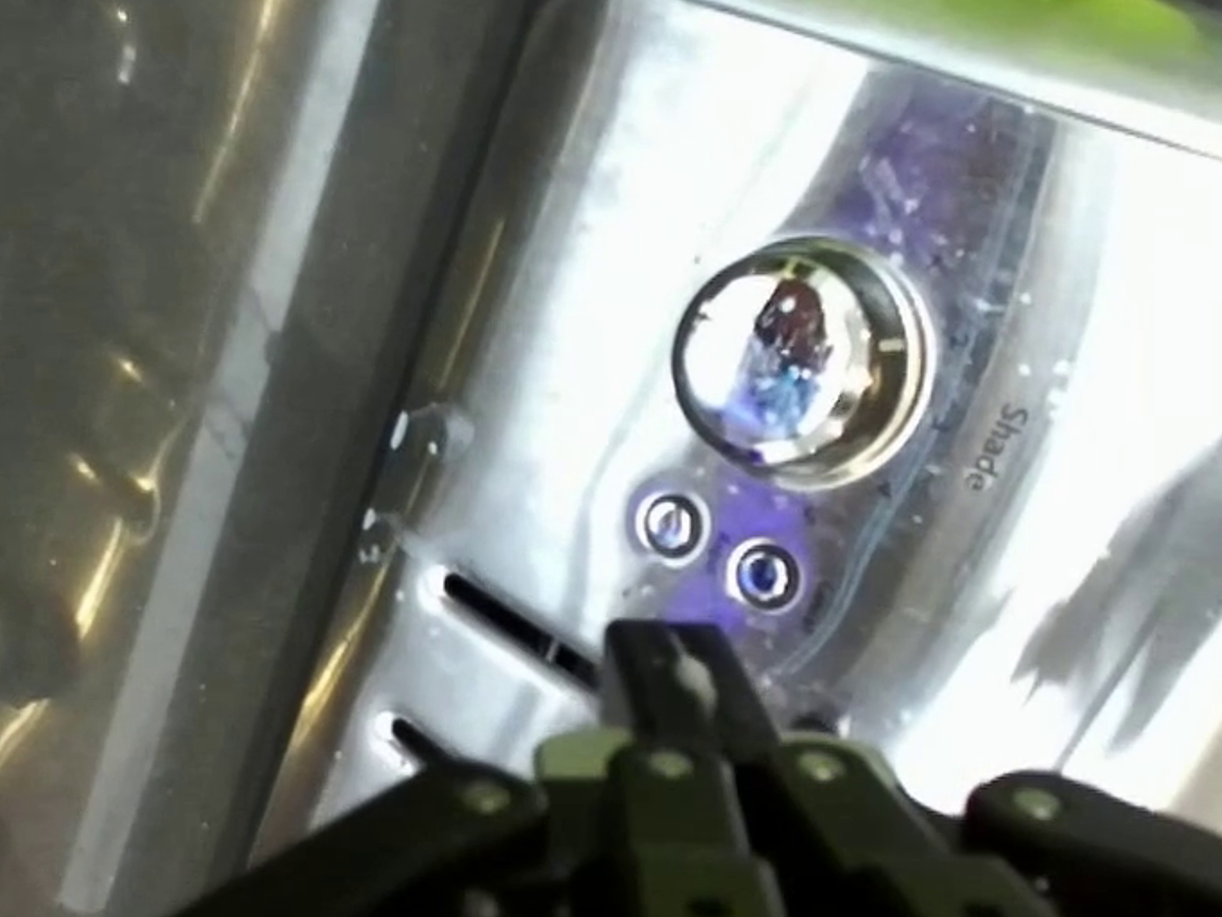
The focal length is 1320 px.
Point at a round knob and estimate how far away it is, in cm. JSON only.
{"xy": [799, 338], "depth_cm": 19.9}
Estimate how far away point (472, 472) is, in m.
0.258
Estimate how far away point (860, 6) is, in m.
0.205
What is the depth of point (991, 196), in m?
0.194
